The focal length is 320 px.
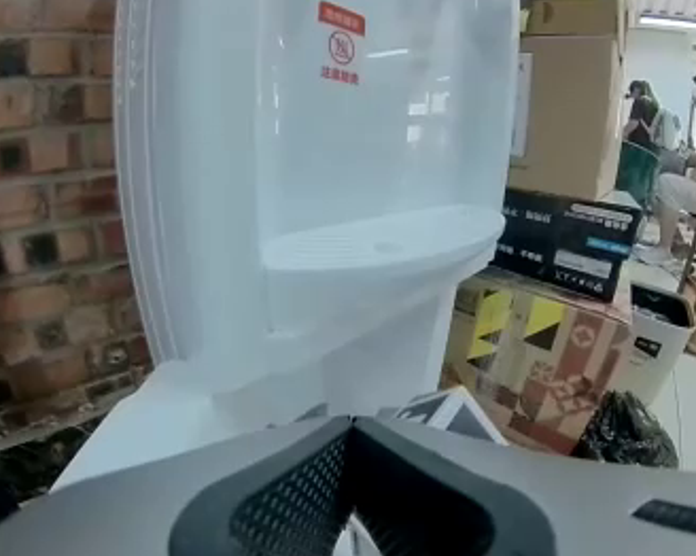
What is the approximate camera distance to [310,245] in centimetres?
15.4

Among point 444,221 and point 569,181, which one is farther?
point 569,181

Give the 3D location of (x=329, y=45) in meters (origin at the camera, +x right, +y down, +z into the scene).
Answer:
(-0.010, -0.121, 0.142)

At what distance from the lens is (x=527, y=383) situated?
1.649ft

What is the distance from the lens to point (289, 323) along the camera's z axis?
144 millimetres

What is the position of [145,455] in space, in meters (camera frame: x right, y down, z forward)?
(-0.076, 0.068, 0.103)

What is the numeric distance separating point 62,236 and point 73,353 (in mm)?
167

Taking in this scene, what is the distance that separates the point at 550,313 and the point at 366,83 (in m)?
0.444

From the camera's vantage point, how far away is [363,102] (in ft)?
0.565

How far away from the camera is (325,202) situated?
176mm

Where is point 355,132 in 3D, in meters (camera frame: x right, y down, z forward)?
(0.004, -0.085, 0.175)

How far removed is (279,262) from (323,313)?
33 millimetres

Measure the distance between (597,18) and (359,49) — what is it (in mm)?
451

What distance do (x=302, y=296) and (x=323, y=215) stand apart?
6.0cm

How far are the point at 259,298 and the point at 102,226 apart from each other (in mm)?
371

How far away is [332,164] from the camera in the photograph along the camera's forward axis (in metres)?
0.171

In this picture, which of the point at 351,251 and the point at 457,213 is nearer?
the point at 351,251

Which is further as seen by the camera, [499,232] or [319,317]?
[499,232]

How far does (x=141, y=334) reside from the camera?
44.3 centimetres

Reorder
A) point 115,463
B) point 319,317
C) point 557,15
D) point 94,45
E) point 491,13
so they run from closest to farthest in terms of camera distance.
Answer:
point 115,463 < point 319,317 < point 491,13 < point 94,45 < point 557,15

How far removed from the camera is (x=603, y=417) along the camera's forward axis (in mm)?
508

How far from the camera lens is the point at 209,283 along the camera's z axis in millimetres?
115

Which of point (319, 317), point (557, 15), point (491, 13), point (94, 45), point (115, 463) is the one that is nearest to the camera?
point (115, 463)
